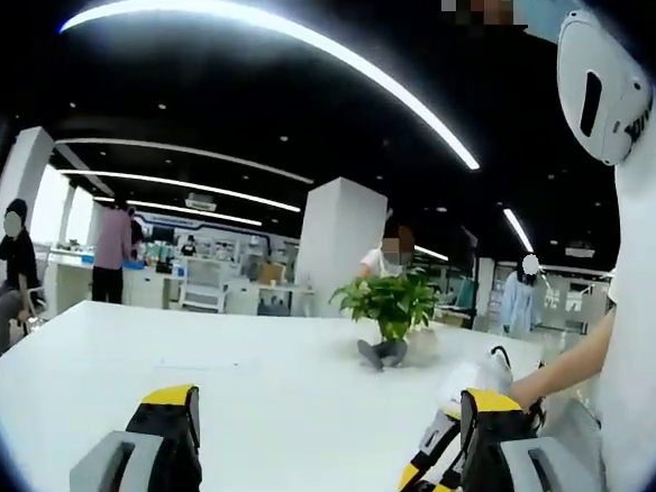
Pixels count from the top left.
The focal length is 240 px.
Question: Which lies at the greater depth: the point at 188,171 or the point at 273,352?
Answer: the point at 188,171

Question: Report the depth value at the point at 256,389.
Answer: 43.1 centimeters

Question: Straight-line distance, the point at 192,310 to the point at 256,389?
Answer: 195.2 centimeters

